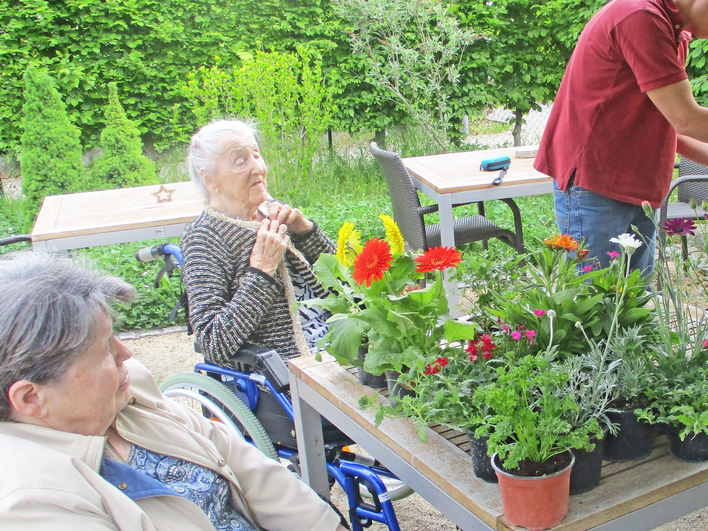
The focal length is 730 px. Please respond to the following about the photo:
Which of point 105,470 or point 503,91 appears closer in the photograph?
point 105,470

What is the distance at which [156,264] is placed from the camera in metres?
5.43

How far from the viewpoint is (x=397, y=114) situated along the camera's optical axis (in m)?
8.11

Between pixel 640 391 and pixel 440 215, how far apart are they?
2.49m

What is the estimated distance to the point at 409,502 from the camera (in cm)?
272

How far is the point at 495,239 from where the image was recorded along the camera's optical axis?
17.2 ft

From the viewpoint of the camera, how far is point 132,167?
690 centimetres

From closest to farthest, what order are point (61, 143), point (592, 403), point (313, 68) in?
1. point (592, 403)
2. point (61, 143)
3. point (313, 68)

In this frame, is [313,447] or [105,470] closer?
[105,470]

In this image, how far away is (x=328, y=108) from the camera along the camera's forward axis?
23.4ft

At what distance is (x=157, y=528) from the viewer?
135 centimetres

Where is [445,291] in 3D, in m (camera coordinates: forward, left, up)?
(1.47, -0.19, -0.05)

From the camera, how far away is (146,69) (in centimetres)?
743

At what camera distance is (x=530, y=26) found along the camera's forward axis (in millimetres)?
8238

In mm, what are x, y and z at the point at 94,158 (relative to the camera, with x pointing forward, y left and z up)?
(7745, 2693, 1123)

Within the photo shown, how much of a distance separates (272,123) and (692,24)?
4411 mm

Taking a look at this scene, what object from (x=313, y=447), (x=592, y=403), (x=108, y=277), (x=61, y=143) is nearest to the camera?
(x=592, y=403)

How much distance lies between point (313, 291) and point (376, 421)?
1.22m

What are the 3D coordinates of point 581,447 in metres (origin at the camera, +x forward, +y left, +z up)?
(1.11, -0.35, -0.28)

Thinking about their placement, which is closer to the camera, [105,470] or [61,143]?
[105,470]

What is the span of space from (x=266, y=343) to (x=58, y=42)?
5979 millimetres

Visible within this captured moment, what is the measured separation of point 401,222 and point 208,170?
5.28ft

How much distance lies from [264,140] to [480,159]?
2.46 m
